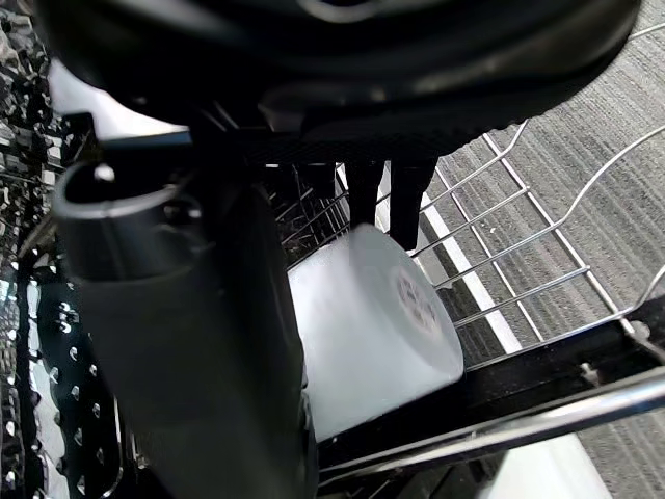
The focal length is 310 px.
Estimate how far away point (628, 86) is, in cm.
48.3
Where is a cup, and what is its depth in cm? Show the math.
Pixel: (365, 323)
Edge pixels: (324, 246), (396, 407)
Apparent size = sqrt((396 - 324)^2 + (407 - 246)^2) = 176 px
Actual size ≈ 5.4 cm
Distance = focal length * actual size / apparent size = 310 * 5.4 / 176 = 9.5 cm
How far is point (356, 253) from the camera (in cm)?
9.4
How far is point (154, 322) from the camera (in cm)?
4.5
